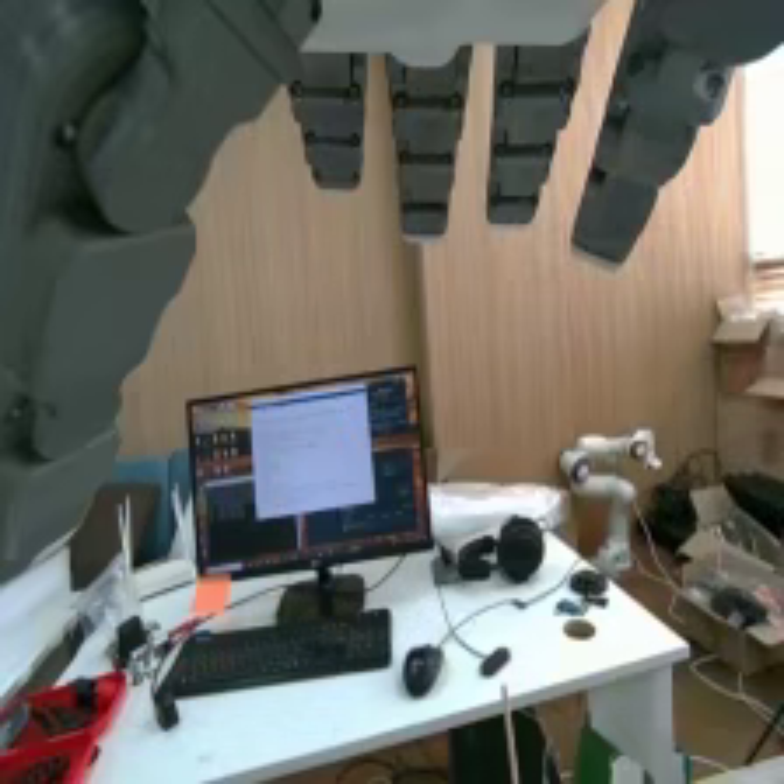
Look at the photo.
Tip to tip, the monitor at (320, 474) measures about 525 millimetres.
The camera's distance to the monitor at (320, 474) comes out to 1092 millimetres.
